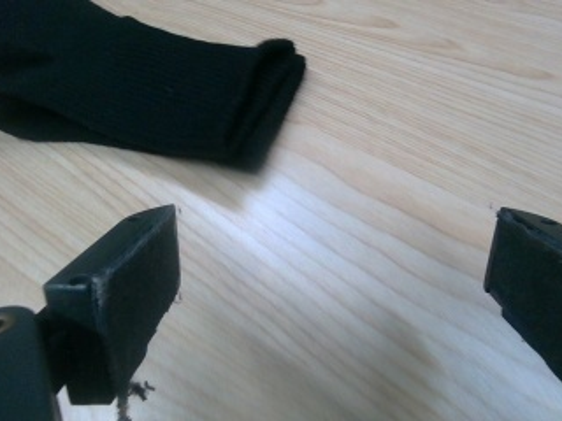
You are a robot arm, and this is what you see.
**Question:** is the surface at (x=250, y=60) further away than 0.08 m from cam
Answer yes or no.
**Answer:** Yes

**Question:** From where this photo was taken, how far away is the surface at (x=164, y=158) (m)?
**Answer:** Its depth is about 0.170 m.

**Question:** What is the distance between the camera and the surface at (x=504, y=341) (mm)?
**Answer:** The depth is 119 mm.

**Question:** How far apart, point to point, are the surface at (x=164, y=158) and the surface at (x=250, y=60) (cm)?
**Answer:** 5.9 cm

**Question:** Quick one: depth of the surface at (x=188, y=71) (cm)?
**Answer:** 18.1 cm.

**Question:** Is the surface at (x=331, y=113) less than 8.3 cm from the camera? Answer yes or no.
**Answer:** No

